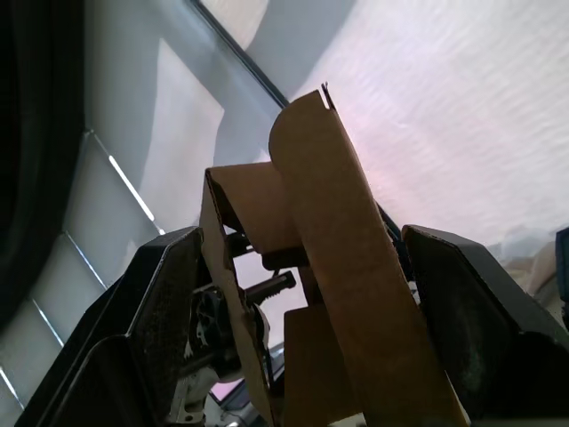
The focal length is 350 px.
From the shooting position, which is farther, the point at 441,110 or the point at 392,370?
the point at 441,110

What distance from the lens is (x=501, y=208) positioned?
77.7cm

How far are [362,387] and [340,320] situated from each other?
1.6 centimetres

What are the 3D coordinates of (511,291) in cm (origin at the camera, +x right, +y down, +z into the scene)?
(4.3, 1.5, 6.4)

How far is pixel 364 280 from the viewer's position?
86mm

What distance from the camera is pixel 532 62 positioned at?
0.621m

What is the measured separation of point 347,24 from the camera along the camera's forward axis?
791mm

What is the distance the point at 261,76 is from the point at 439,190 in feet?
1.922

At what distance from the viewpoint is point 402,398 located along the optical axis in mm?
78

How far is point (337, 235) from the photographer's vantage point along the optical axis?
0.286 feet

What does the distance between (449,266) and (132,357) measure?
0.067m

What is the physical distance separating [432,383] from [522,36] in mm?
753

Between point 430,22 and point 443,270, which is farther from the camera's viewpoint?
point 430,22

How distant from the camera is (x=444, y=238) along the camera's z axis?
82 millimetres

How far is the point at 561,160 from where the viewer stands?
665 mm

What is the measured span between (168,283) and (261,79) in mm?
1013

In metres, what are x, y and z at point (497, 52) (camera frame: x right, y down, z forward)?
(0.409, -0.303, 0.648)

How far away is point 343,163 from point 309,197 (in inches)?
0.46

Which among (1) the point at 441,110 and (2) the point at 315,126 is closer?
(2) the point at 315,126

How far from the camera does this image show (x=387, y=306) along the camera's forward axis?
0.272ft

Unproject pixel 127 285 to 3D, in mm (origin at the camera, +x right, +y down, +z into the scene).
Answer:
(-31, 15, 69)
